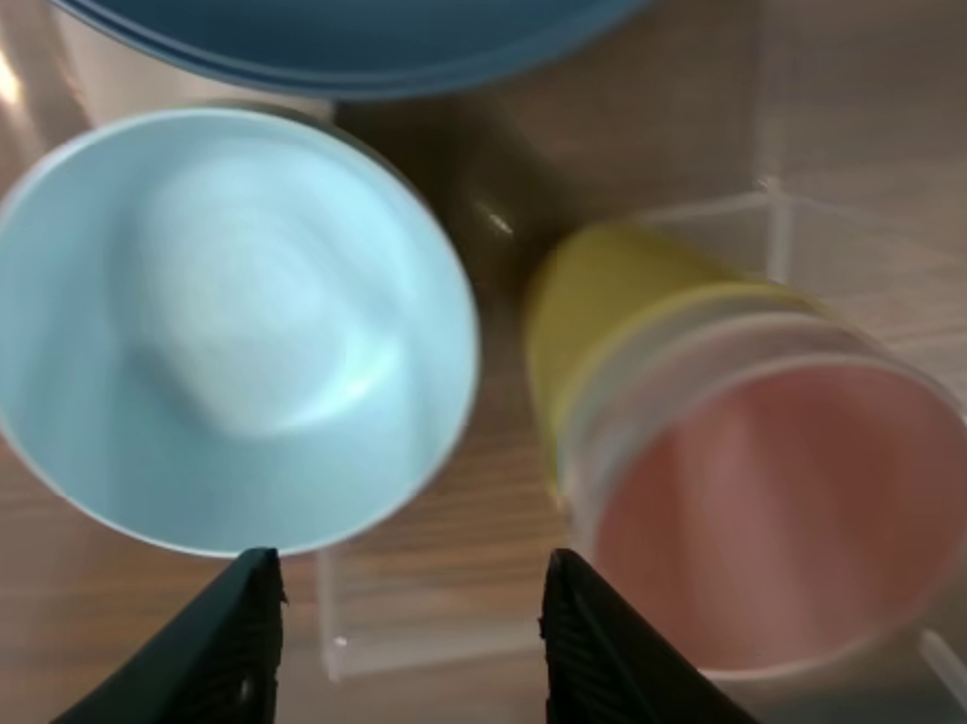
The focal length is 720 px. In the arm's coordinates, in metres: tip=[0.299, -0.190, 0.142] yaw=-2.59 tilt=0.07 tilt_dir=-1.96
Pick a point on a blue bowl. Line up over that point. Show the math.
Blue bowl: pixel (224, 347)
Going straight down, the gripper lands at: (389, 257)
Error right in the picture: about -0.056 m
Error up in the picture: about -0.035 m
Picture right, in the arm's axes = (cos(yaw), sin(yaw)) = (cos(-2.59), sin(-2.59)) = (-0.852, -0.524)
Picture up, in the arm's axes = (-sin(yaw), cos(yaw)) = (0.524, -0.852)
Move = error right * picture right + error up * picture up = -0.056 * (-0.852, -0.524) + (-0.035) * (0.524, -0.852) = (0.029, 0.059) m
New position = tip + move = (0.299, -0.190) + (0.029, 0.059) = (0.328, -0.131) m
Distance to move = sqrt(0.029^2 + 0.059^2) = 0.066 m
Already lined up (within 0.02 m)? 0.066 >= 0.02, so no
